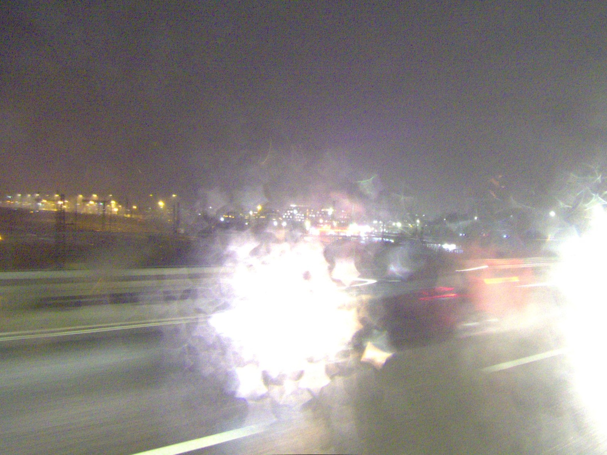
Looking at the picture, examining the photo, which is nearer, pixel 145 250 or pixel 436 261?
pixel 436 261

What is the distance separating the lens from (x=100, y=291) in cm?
704

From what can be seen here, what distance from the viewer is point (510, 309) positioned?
600 cm

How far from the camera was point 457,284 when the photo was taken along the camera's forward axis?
17.0ft

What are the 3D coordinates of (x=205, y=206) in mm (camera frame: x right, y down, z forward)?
(-7034, -1467, 27177)

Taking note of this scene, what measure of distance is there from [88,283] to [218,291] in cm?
218

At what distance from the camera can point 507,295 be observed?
227 inches

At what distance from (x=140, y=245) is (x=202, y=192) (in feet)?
60.2

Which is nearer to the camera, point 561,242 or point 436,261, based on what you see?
point 436,261

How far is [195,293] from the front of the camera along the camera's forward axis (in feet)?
24.2

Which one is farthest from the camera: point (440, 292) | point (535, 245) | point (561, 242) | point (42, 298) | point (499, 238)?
point (561, 242)

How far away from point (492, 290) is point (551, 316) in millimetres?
2039

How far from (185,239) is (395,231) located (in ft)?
23.0

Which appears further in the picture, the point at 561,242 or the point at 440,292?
the point at 561,242

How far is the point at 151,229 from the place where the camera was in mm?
9132

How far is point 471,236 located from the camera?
15308 millimetres

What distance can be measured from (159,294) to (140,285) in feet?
2.03

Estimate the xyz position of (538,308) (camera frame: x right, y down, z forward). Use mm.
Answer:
(4700, 1565, 7315)

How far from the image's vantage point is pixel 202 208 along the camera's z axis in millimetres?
27079

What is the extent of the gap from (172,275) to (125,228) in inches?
121

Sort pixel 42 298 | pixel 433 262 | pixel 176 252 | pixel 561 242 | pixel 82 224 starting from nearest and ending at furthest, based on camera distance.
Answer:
pixel 433 262 → pixel 42 298 → pixel 82 224 → pixel 176 252 → pixel 561 242

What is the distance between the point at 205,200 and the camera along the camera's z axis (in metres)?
27.2

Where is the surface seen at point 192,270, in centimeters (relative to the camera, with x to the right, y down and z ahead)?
(-201, 76, 683)
